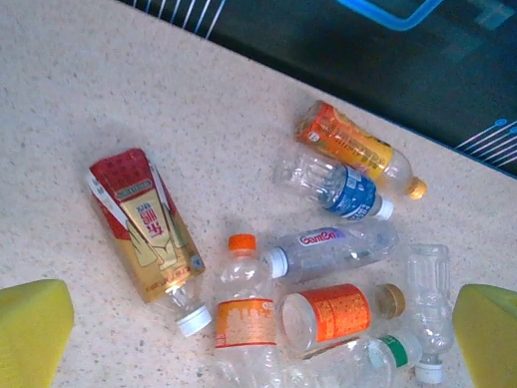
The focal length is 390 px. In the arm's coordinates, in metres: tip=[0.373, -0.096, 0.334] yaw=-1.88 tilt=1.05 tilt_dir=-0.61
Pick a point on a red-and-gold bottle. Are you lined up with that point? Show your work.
Red-and-gold bottle: at (142, 225)
Where the gripper would land if lowered vertically: (100, 351)
Offset right in the image: about 0.010 m
Offset up in the image: about 0.101 m
Image right, in the arm's axes = (cos(yaw), sin(yaw)) = (cos(-1.88), sin(-1.88)) = (-0.304, -0.953)
Image up, in the arm's axes = (-sin(yaw), cos(yaw)) = (0.953, -0.304)
Move = offset right * image right + offset up * image up = 0.010 * (-0.304, -0.953) + 0.101 * (0.953, -0.304) = (0.093, -0.040) m
New position = tip + move = (0.373, -0.096) + (0.093, -0.040) = (0.466, -0.136) m
Distance to move = sqrt(0.093^2 + (-0.040)^2) = 0.101 m
Lined up (within 0.02 m)? 0.101 >= 0.02, so no
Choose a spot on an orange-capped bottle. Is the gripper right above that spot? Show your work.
Orange-capped bottle: at (247, 315)
Where the gripper would land if lowered vertically: (100, 351)
Offset right in the image: about 0.119 m
Offset up in the image: about 0.033 m
Image right, in the arm's axes = (cos(yaw), sin(yaw)) = (cos(-1.88), sin(-1.88)) = (-0.304, -0.953)
Image up, in the arm's axes = (-sin(yaw), cos(yaw)) = (0.953, -0.304)
Move = offset right * image right + offset up * image up = 0.119 * (-0.304, -0.953) + 0.033 * (0.953, -0.304) = (-0.005, -0.123) m
New position = tip + move = (0.373, -0.096) + (-0.005, -0.123) = (0.368, -0.219) m
Distance to move = sqrt((-0.005)^2 + (-0.123)^2) = 0.123 m
Lined up (within 0.02 m)? 0.123 >= 0.02, so no
